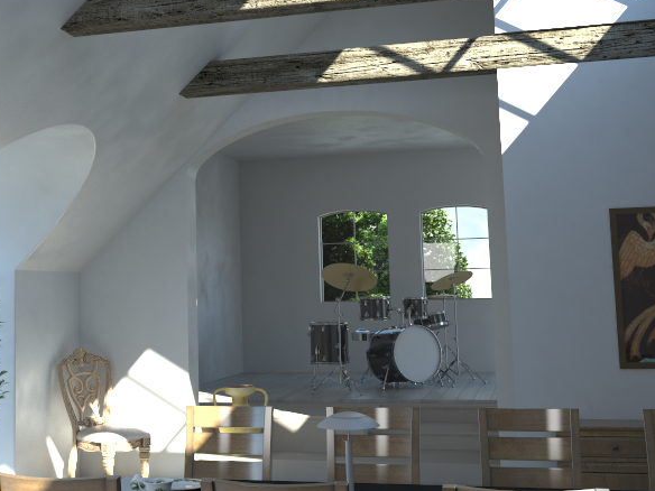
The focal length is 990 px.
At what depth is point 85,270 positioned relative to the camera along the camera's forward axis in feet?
29.0

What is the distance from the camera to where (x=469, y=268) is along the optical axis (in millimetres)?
13398

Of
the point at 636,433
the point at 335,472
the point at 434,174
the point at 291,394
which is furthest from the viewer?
the point at 434,174

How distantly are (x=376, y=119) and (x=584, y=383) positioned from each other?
487 centimetres

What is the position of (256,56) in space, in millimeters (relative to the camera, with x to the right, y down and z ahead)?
(-577, -1536, 7989)

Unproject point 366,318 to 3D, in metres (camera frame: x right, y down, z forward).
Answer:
(0.42, 0.81, 11.20)

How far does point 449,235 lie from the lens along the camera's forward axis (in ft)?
44.2

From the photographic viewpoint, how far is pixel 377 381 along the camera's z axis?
1204 centimetres

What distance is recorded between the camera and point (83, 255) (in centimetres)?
858

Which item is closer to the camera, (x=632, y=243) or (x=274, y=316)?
(x=632, y=243)

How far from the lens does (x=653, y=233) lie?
264 inches

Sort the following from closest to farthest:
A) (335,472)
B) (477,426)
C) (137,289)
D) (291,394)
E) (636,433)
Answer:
(335,472)
(636,433)
(137,289)
(477,426)
(291,394)

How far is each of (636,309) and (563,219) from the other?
741 mm

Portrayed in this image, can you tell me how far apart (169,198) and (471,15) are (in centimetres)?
303

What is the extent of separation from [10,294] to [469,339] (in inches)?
279

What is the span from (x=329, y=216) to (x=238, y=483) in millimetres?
10763

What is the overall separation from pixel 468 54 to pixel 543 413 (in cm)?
298

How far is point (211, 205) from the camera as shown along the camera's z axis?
12.7 metres

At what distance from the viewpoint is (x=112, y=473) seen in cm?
801

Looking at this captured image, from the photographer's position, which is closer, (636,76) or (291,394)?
(636,76)

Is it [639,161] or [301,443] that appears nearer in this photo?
[639,161]

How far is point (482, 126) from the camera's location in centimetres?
821

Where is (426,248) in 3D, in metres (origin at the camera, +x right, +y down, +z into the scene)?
(1.32, 0.03, 13.53)
